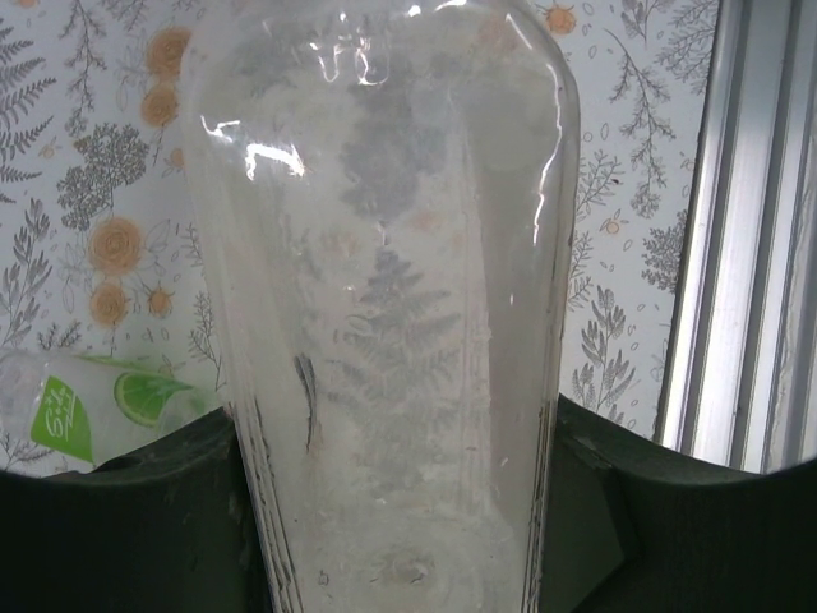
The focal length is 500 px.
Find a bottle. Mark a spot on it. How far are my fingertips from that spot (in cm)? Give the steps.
Where the fingertips would meet: pixel (407, 370), depth ≈ 14.9 cm
Bottle: pixel (95, 409), depth ≈ 28.1 cm
Forward = object depth - fingertip depth = 28.1 - 14.9 = 13.2 cm
Right of the fingertips ≈ -17.6 cm
Down from the fingertips ≈ 3.9 cm
Straight-line distance = sqrt(forward^2 + right^2 + down^2) = sqrt(13.2^2 + (-17.6)^2 + 3.9^2) = 22.3 cm
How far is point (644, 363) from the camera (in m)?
0.309
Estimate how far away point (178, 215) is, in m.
0.350
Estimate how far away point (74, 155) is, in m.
0.363
